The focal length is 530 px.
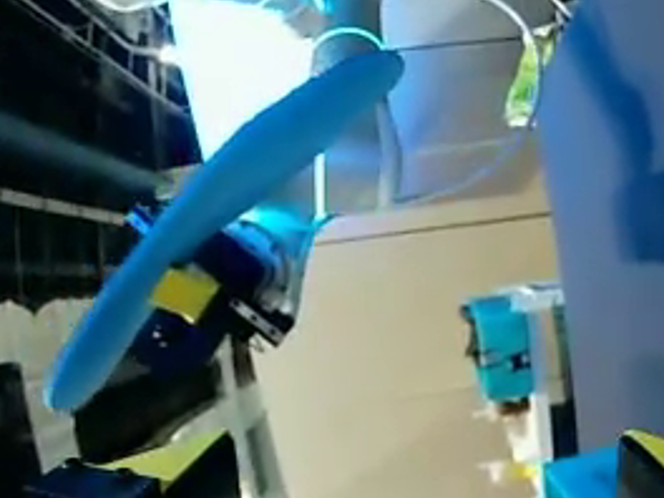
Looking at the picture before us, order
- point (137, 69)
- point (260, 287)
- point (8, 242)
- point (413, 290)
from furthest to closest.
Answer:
point (137, 69)
point (8, 242)
point (413, 290)
point (260, 287)

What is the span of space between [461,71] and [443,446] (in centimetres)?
181.4

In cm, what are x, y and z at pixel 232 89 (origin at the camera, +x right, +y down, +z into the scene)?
(-38.7, -59.1, 191.8)

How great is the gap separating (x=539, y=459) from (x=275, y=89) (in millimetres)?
1637

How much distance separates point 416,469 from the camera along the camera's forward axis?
255.4 centimetres

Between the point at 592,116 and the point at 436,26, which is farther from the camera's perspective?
the point at 436,26

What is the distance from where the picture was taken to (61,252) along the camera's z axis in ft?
15.428

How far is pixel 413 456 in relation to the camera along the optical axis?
254.7 cm

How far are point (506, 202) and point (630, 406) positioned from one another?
1.754m

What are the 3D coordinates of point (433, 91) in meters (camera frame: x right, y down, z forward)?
(0.430, -0.686, 2.215)

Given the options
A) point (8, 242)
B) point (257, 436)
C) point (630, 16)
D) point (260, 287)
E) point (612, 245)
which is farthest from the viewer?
point (257, 436)

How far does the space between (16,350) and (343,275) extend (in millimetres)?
3375

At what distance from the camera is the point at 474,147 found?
87.84 inches

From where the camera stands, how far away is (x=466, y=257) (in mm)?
2375

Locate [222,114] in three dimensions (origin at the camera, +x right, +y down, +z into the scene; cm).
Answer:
(-42.9, -50.5, 196.3)

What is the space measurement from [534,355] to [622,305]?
1062mm

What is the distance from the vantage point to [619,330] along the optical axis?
66.7 centimetres

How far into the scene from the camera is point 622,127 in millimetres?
574

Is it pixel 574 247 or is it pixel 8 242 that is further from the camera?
pixel 8 242

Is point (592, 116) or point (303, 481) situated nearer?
point (592, 116)

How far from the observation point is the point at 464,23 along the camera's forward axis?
2.133m

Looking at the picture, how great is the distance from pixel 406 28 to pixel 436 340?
56.57 inches

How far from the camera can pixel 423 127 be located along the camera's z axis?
224.9 centimetres
